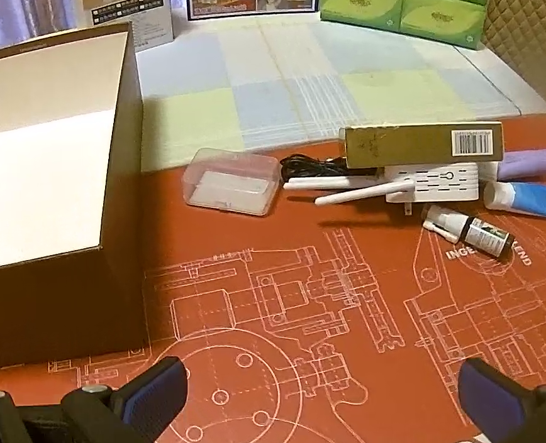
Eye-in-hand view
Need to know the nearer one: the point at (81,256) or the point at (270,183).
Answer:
The point at (81,256) is in front.
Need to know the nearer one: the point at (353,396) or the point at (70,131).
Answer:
The point at (353,396) is in front.
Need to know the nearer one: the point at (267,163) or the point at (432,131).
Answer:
The point at (432,131) is in front.
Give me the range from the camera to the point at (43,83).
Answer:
The camera is 50.9 cm from the point at (43,83).
